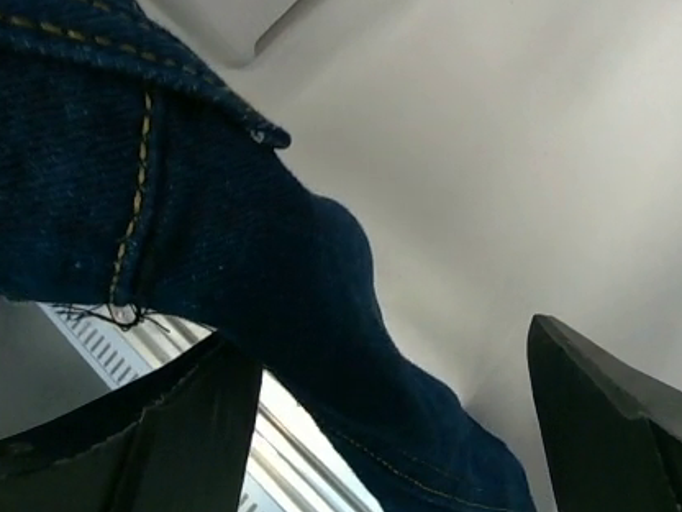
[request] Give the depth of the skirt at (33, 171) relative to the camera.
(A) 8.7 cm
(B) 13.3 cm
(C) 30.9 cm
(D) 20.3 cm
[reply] (A) 8.7 cm
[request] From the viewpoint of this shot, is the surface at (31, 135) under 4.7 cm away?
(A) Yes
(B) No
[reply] (B) No
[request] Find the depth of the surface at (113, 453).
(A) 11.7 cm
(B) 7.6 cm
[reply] (B) 7.6 cm
